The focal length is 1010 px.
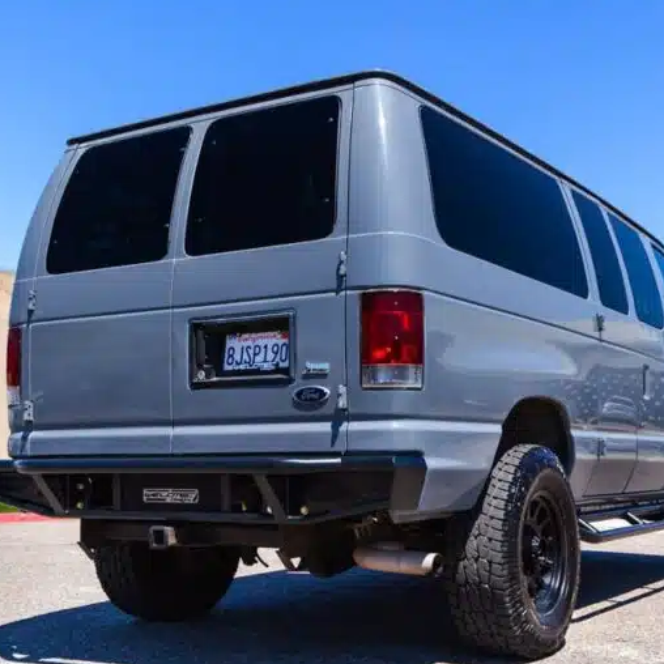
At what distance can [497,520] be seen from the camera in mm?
4385

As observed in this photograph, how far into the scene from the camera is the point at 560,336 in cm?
524

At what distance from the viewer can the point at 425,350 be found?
13.3 feet

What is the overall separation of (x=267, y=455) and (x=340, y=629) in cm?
175

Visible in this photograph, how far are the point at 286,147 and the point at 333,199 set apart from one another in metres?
0.44

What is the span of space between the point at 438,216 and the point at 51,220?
2.09m

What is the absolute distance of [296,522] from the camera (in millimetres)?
4089

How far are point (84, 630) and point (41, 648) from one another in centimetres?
54

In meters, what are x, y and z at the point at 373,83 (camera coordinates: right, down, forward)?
(0.18, -1.07, 4.43)

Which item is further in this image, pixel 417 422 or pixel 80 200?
pixel 80 200

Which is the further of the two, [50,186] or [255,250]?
[50,186]

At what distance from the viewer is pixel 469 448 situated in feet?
14.1

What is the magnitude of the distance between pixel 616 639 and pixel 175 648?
2259 millimetres

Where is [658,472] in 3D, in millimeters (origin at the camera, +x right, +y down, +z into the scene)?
(2171, 934, 6653)

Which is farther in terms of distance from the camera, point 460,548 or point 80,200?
point 80,200

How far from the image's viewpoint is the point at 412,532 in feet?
14.9

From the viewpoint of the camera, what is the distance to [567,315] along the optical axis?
212 inches

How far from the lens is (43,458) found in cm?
483

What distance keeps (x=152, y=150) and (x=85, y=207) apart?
463 mm

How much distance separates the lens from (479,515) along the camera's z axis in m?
4.43

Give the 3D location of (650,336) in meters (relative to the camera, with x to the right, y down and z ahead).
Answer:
(2.12, 0.03, 6.69)
